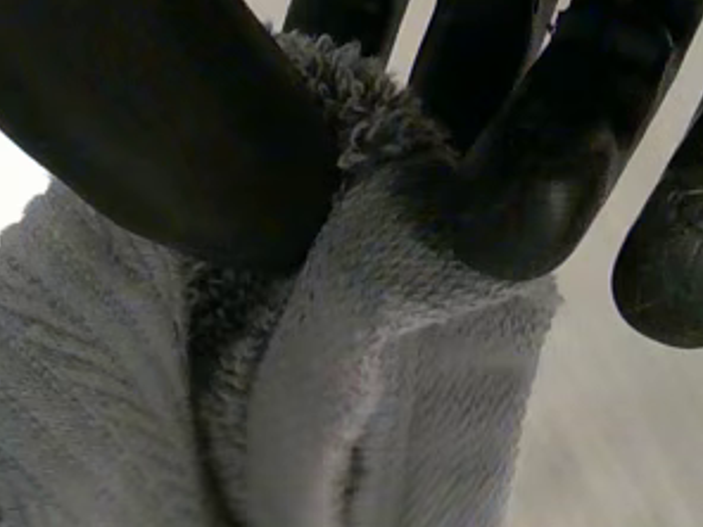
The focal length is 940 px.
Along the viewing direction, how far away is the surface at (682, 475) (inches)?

21

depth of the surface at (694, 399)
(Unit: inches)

22

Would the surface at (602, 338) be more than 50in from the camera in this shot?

No.

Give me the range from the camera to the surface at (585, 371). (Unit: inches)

23

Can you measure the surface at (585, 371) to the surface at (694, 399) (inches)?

3

